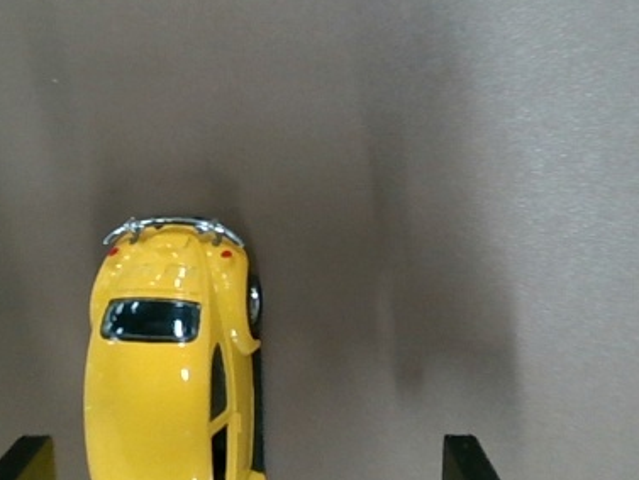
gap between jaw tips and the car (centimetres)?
2.5 cm
